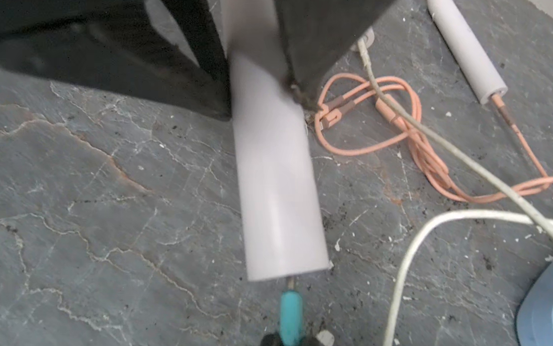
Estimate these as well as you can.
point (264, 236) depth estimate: 0.098 metres.
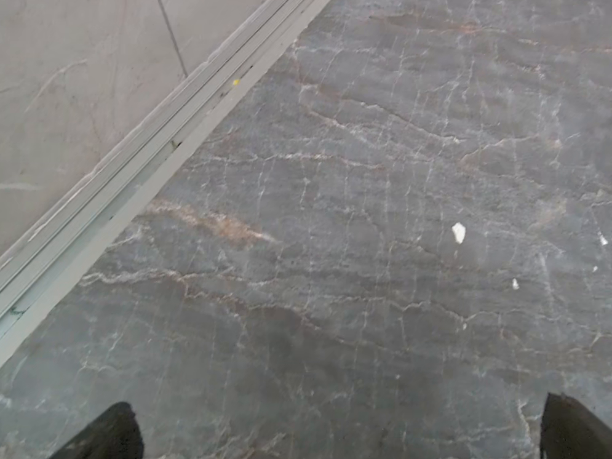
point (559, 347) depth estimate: 0.172 metres.
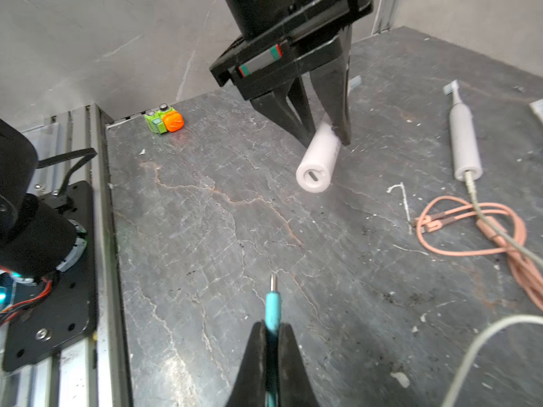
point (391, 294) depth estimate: 0.209 metres.
